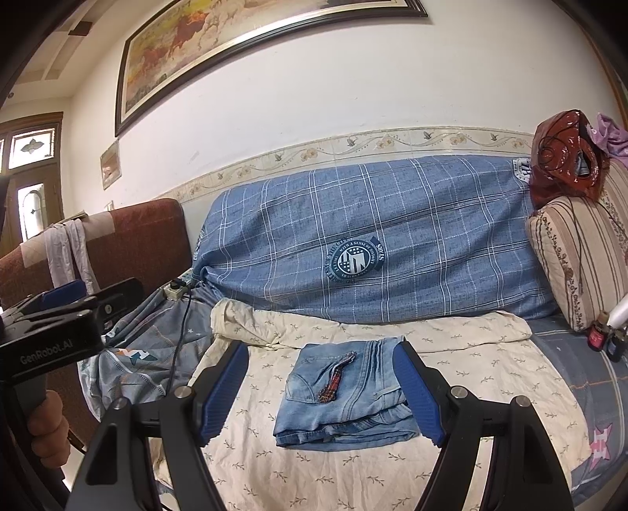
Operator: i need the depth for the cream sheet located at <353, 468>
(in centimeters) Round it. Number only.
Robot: 26
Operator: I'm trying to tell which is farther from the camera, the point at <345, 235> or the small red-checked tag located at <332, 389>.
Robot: point at <345, 235>
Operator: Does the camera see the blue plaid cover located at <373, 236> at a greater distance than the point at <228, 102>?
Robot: no
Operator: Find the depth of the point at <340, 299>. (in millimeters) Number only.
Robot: 639
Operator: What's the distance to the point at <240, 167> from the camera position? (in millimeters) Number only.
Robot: 935
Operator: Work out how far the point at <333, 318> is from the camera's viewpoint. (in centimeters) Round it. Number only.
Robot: 63
